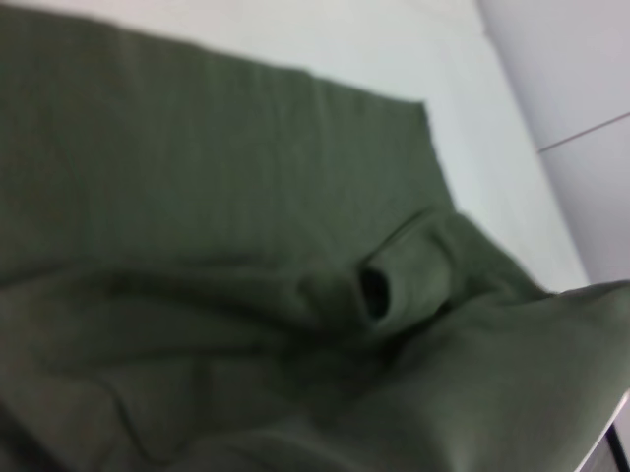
Answer this for the image: the point at column 304, row 142 closer to the camera than the point at column 243, row 257? True or false? False.
What is the distance between the camera and the point at column 201, row 192? Reply in plain English. About 35.4cm from the camera.
distance from camera to the point at column 196, row 362? Reply in plain English. The camera is 31.3cm from the point at column 196, row 362.
